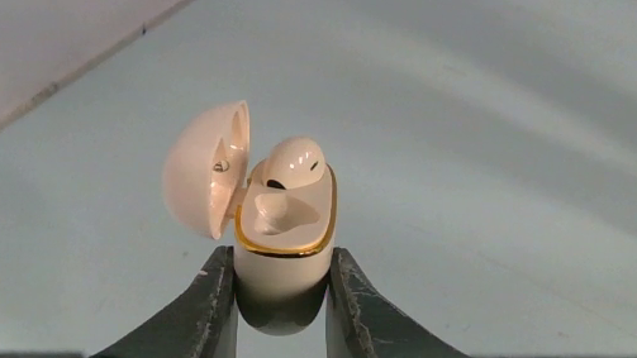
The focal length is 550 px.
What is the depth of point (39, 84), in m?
0.582
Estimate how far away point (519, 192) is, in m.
0.476
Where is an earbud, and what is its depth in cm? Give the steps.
Pixel: (295, 166)
Edges: (266, 163), (324, 163)
Size in the image = 324 − 266 = 58 px
True size ≈ 1.5 cm
Distance from the camera = focal length × true size ÷ size in the image = 550 × 1.5 ÷ 58 = 14.2 cm
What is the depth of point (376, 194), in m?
0.479
